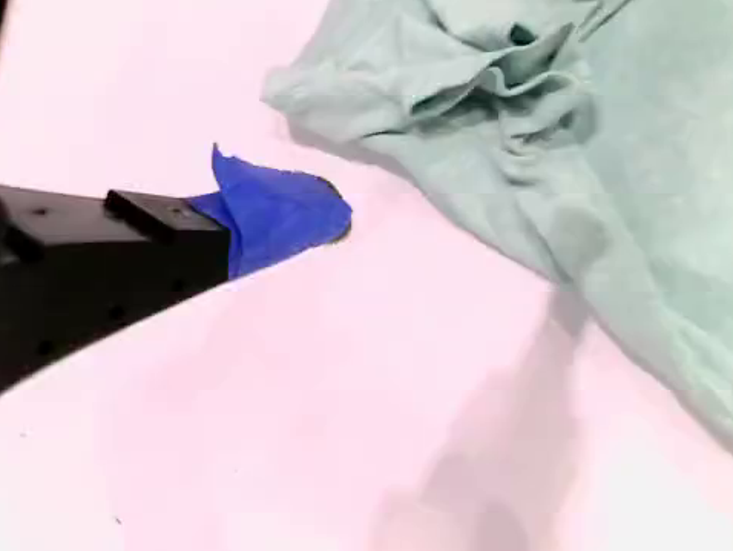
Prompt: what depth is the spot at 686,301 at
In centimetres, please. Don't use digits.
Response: Sixteen centimetres.

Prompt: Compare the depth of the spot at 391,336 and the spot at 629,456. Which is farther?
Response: The spot at 391,336.

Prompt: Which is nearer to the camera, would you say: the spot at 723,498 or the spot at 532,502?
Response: The spot at 723,498.

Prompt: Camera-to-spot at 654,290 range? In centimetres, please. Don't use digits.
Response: Seventeen centimetres.

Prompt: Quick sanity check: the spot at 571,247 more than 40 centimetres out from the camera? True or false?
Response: False.

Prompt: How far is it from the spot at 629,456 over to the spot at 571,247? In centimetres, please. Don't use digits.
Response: Six centimetres.

